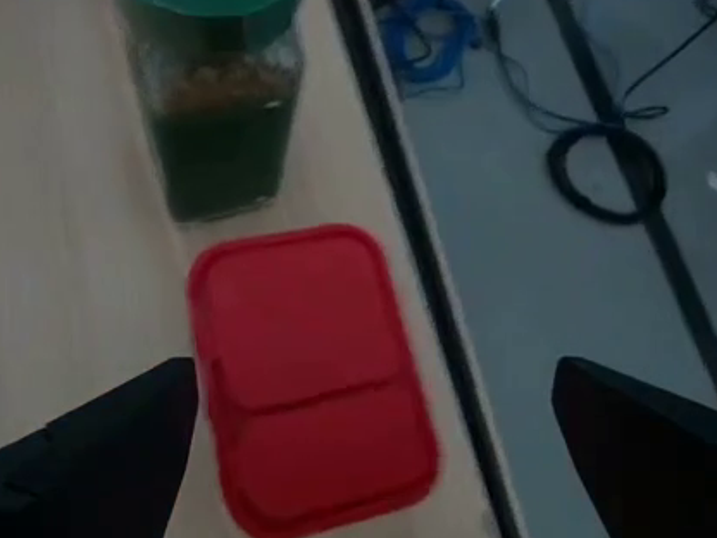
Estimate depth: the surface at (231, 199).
20.1 centimeters.

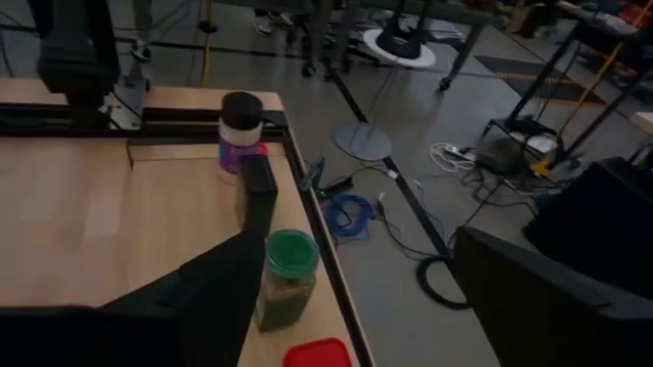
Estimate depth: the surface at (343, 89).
259.6 centimeters.

